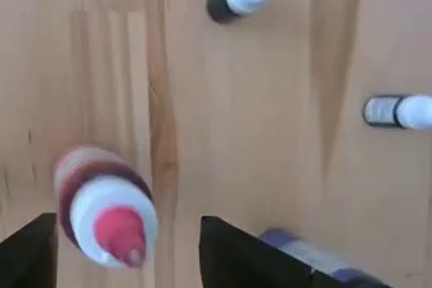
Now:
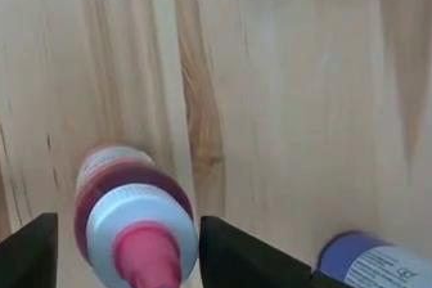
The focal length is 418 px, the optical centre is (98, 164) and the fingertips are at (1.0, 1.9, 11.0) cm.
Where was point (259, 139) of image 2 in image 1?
[207, 149]
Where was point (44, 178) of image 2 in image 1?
[24, 169]
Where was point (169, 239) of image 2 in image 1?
[142, 219]
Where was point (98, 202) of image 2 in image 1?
[78, 192]
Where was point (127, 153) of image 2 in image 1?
[102, 153]
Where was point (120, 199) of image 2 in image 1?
[97, 191]
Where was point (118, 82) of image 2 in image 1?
[94, 92]
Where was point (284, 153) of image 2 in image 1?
[226, 162]
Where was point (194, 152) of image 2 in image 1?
[154, 156]
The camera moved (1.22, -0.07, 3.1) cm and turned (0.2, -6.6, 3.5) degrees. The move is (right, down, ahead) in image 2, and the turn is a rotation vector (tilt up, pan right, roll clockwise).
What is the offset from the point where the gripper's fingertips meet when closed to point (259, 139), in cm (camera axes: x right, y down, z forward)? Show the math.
Match in image 1: (207, 149)
Lens distortion: small
Corrected for the turn = (207, 149) rotated by (-0.2, 6.6, -3.5) degrees = (259, 142)
Shift in y = 142 - 139 = 3 px, too small to triangulate
Depth by eye: about 19.9 cm
Right of the camera = (x - centre x) * depth / focal length = (259 - 98) * 19.9 / 418 = 7.7 cm
Down from the camera = (y - centre y) * depth / focal length = (139 - 164) * 19.9 / 418 = -1.2 cm
Offset = (right, down, depth) - fingertips = (7.7, -1.2, 19.9) - (1.0, 1.9, 11.0) = (6.7, -3.1, 8.9) cm
If I closed now, would that point be between the fingertips? no
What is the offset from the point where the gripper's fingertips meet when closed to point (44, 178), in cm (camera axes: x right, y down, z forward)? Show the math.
Match in image 1: (24, 169)
Lens distortion: small
Corrected for the turn = (24, 169) rotated by (-0.2, 6.6, -3.5) degrees = (73, 173)
Shift in x = 73 - 44 = 29 px
Pixels from centre = 73 - 98 = -25 px
Depth = (focal length * move right - pixels from centre * move ahead) / shift = (418 * 1.22 - (-25) * 3.1) / 29 = (509.96 - (-77.5)) / 29 = 587.46 / 29 = 20.3 cm
Right of the camera = (x - centre x) * depth / focal length = (44 - 98) * 20.3 / 418 = -2.6 cm
Down from the camera = (y - centre y) * depth / focal length = (178 - 164) * 20.3 / 418 = 0.7 cm
Offset = (right, down, depth) - fingertips = (-2.6, 0.7, 20.3) - (1.0, 1.9, 11.0) = (-3.6, -1.2, 9.3) cm
If I closed now, would that point be between the fingertips? no
